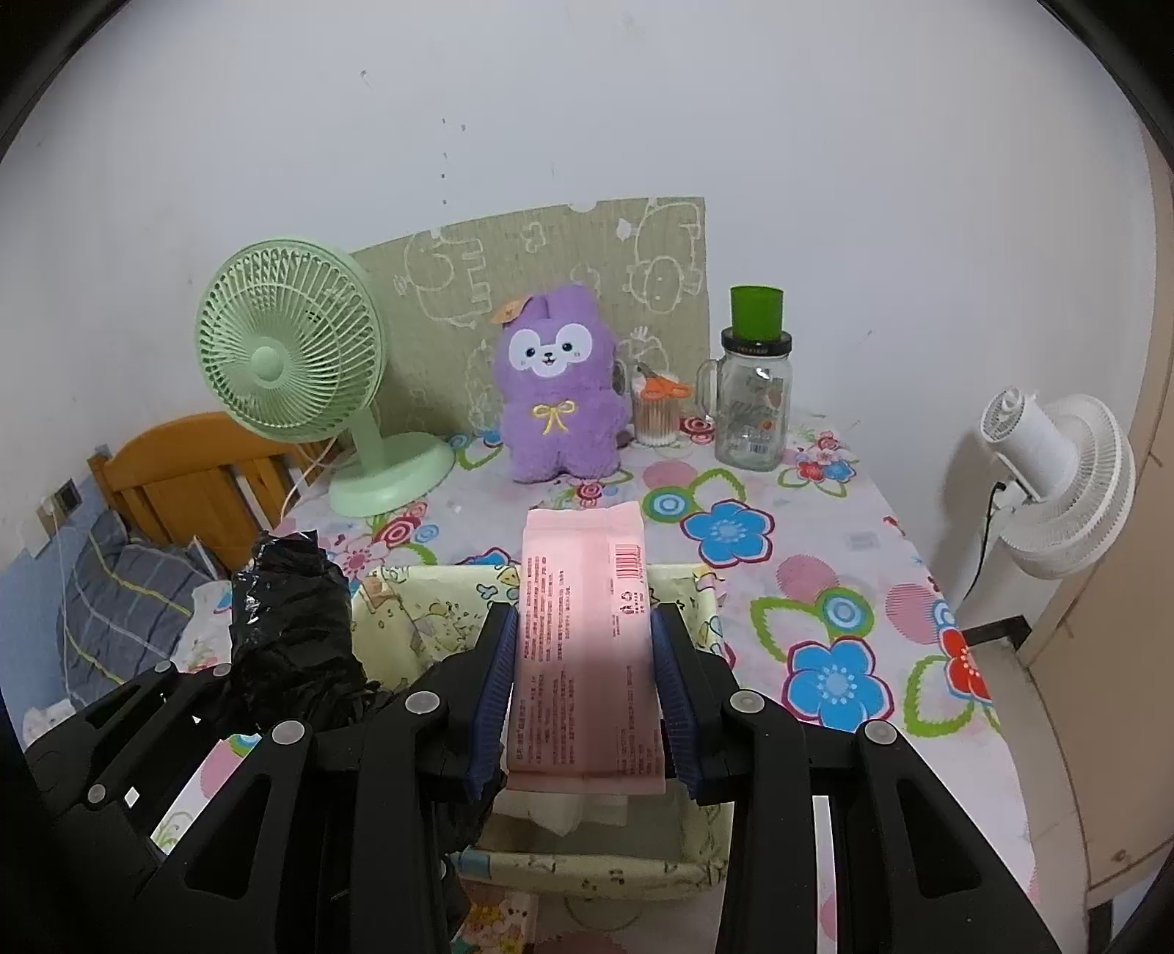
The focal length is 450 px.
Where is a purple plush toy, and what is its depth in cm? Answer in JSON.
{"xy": [561, 384], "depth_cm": 44.5}
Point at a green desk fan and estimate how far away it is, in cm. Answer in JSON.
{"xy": [294, 367], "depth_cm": 33.1}
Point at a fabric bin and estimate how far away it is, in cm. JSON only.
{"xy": [412, 607], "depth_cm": 25.4}
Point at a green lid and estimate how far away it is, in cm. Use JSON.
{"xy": [757, 315], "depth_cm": 36.8}
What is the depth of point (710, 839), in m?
0.118
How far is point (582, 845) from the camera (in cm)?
18.5
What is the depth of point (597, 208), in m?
0.434
